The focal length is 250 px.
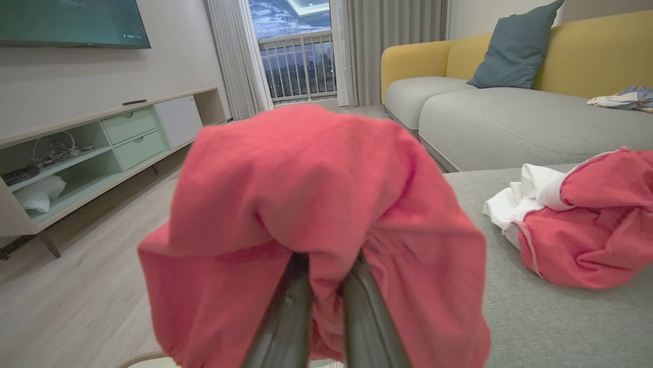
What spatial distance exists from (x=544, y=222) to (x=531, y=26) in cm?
162.3

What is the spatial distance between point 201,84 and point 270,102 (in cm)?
98.1

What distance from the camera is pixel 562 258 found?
0.223 meters

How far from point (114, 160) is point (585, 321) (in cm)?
178.8

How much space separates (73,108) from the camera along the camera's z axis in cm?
141.9

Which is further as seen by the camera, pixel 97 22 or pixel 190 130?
pixel 190 130

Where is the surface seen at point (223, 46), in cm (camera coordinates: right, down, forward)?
(-134.9, -181.4, 331.7)

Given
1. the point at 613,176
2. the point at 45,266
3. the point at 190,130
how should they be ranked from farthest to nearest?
the point at 190,130 → the point at 45,266 → the point at 613,176

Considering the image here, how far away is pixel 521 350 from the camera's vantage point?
0.199 m

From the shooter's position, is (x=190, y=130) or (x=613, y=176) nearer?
(x=613, y=176)

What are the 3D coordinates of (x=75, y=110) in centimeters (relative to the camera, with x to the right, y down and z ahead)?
(-145.7, -42.9, 142.0)

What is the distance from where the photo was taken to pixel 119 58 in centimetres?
176.9

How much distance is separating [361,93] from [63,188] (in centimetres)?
331.8

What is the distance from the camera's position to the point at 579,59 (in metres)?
1.099

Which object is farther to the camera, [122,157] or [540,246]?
[122,157]

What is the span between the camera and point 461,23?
9.417 ft

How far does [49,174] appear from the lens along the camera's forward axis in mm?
1020

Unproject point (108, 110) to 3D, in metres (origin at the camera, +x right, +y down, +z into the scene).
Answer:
(-1.109, -0.376, 1.263)

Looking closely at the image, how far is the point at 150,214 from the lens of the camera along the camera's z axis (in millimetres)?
1286

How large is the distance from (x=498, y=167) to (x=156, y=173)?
6.768 ft

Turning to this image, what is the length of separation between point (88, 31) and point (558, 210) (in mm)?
2226

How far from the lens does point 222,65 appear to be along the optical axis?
3408 mm

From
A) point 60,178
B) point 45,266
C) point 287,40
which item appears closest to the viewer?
point 45,266
